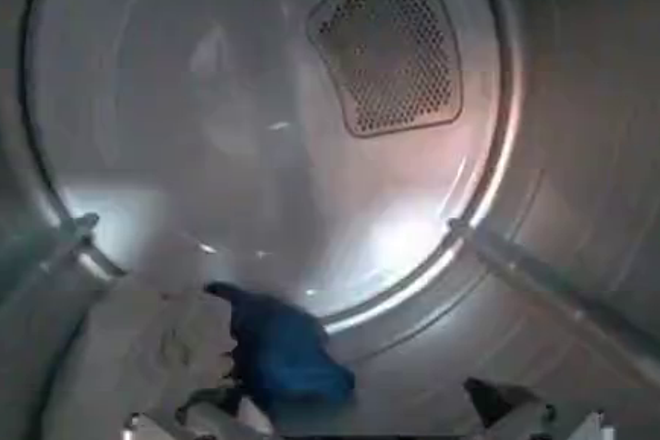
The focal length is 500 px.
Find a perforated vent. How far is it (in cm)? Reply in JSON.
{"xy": [388, 40], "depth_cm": 5.5}
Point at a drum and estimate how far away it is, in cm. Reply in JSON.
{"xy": [633, 178], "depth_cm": 4.3}
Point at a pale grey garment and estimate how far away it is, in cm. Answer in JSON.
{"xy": [123, 369], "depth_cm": 4.2}
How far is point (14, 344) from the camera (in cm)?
3.7
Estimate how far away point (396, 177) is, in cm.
6.0
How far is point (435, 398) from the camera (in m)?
0.048
